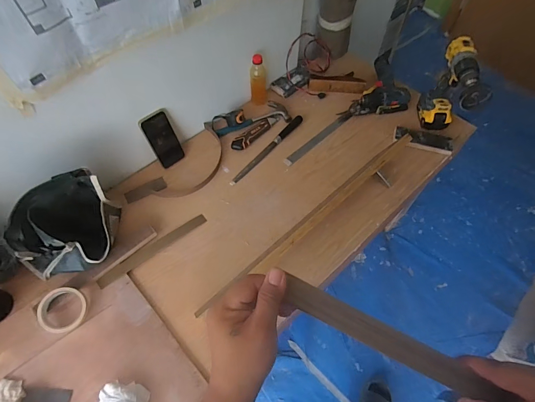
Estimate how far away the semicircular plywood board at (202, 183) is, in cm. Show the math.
Opposite edges: (212, 126), (156, 196)
Real size ≈ 26.9 cm
Size in pixels = √((212 − 156)² + (196 − 126)²) = 90 px
Focal length ≈ 330 px
Distance = focal length × real size / size in pixels = 330 × 26.9 / 90 = 98.6 cm
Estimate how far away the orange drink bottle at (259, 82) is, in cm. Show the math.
Opposite edges: (257, 53), (259, 105)
Real size ≈ 16.8 cm
Size in pixels = √((259 − 257)² + (105 − 53)²) = 52 px
Distance = focal length × real size / size in pixels = 330 × 16.8 / 52 = 106.6 cm
